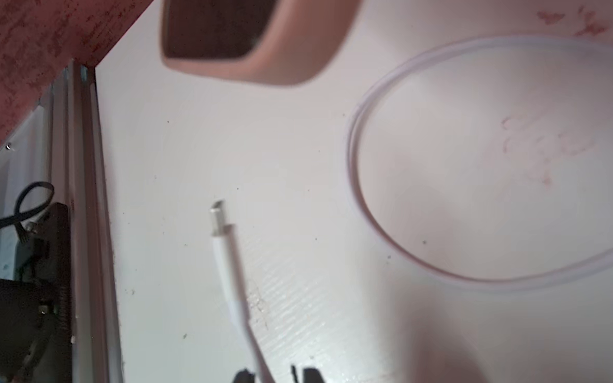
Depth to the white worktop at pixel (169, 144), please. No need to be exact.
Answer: Approximately 10 inches.
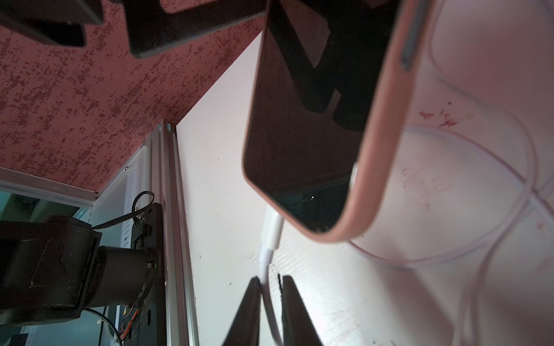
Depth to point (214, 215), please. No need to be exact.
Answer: Approximately 10 inches.
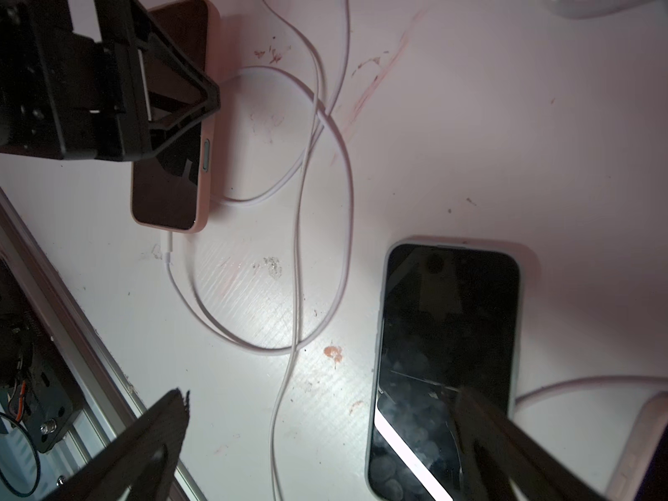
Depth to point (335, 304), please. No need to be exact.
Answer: Approximately 8 inches.
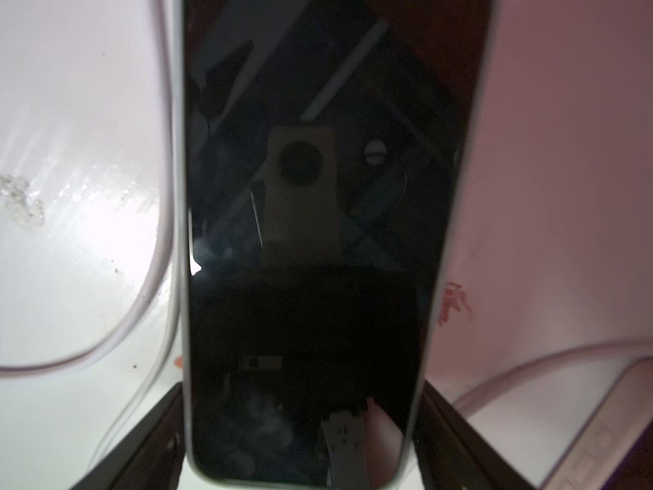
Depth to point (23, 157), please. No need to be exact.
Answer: Approximately 3 inches.
